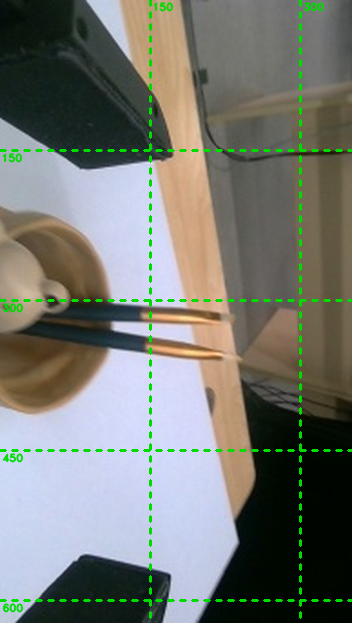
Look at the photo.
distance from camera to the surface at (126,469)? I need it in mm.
327

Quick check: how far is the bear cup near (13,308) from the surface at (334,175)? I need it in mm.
1451

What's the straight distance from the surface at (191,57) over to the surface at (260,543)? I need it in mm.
1594

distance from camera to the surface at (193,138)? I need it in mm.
367

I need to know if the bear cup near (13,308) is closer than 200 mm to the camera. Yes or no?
yes

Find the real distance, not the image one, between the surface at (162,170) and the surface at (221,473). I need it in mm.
357

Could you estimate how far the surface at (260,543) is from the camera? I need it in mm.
1055

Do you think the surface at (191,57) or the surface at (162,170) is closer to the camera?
surface at (162,170)

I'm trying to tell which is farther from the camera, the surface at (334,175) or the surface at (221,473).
surface at (334,175)

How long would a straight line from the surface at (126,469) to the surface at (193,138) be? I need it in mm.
301

